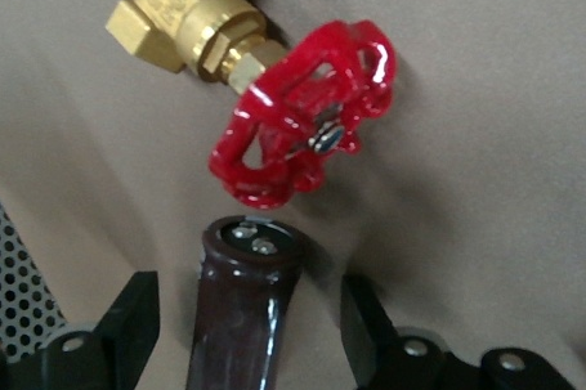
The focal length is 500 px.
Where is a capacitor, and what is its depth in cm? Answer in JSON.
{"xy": [240, 326], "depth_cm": 13.2}
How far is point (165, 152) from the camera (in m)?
0.161
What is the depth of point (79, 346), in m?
0.112
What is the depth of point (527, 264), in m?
0.133
